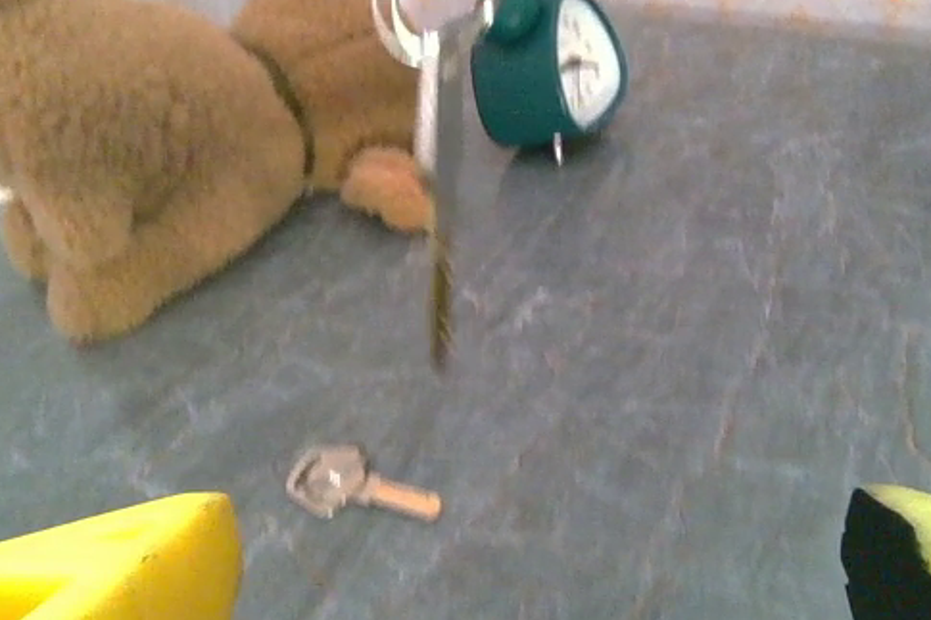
Input: As the camera sees it, on which side, right or left, is the green alarm clock @ column 548, row 64 free to be touched without a sideways swipe also catching the key @ column 331, row 478?
Output: right
Input: If this photo were mirrored left-to-right, would the key @ column 331, row 478 then appear to the left of the green alarm clock @ column 548, row 64?
Output: no
Input: If a torch held at the camera lights two identical objects, which ends up lit more weakly, the key @ column 331, row 478 or the green alarm clock @ column 548, row 64?
Output: the green alarm clock
